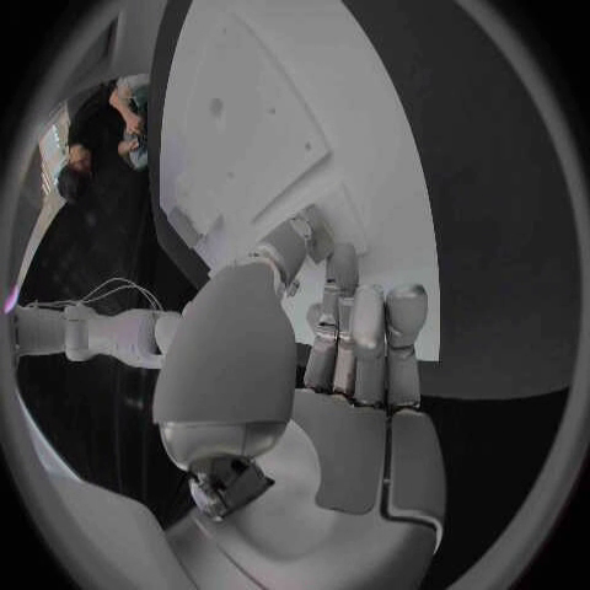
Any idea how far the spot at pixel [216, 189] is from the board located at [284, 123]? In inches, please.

4.2

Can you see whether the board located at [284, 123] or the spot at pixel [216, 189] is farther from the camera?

spot at pixel [216, 189]

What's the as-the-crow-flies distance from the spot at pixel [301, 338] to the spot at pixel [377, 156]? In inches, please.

10.1

